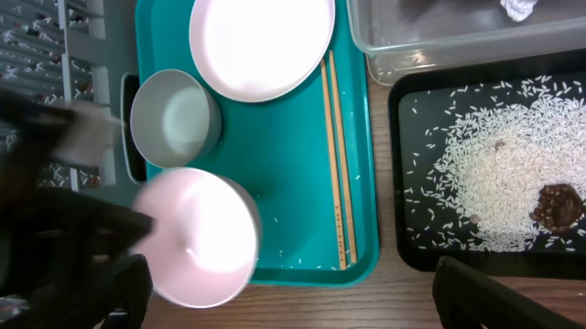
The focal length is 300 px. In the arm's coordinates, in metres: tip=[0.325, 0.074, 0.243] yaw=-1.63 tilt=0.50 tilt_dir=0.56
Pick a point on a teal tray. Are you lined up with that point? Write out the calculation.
Teal tray: at (269, 154)
Going straight down, the gripper lands at: (359, 189)
Error right in the image ≈ -0.107 m
Error up in the image ≈ 0.038 m
Image right, in the arm's axes = (cos(yaw), sin(yaw)) = (cos(-1.63), sin(-1.63)) = (-0.059, -0.998)
Image up, in the arm's axes = (-sin(yaw), cos(yaw)) = (0.998, -0.059)
Move = error right × image right + error up × image up = -0.107 × (-0.059, -0.998) + 0.038 × (0.998, -0.059) = (0.044, 0.105) m
New position = tip + move = (0.325, 0.074) + (0.044, 0.105) = (0.369, 0.179) m
Distance to move = √(0.044² + 0.105²) = 0.114 m
Lined up (within 0.02 m)? 0.114 ≥ 0.02, so no
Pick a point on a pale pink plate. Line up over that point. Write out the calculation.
Pale pink plate: at (198, 248)
Going straight down, the gripper lands at: (359, 189)
Error right in the image ≈ -0.144 m
Error up in the image ≈ -0.053 m
Image right, in the arm's axes = (cos(yaw), sin(yaw)) = (cos(-1.63), sin(-1.63)) = (-0.059, -0.998)
Image up, in the arm's axes = (-sin(yaw), cos(yaw)) = (0.998, -0.059)
Move = error right × image right + error up × image up = -0.144 × (-0.059, -0.998) + (-0.053) × (0.998, -0.059) = (-0.044, 0.147) m
New position = tip + move = (0.325, 0.074) + (-0.044, 0.147) = (0.281, 0.221) m
Distance to move = √((-0.044)² + 0.147²) = 0.153 m
Lined up to begin with (within 0.02 m)? 0.153 ≥ 0.02, so no
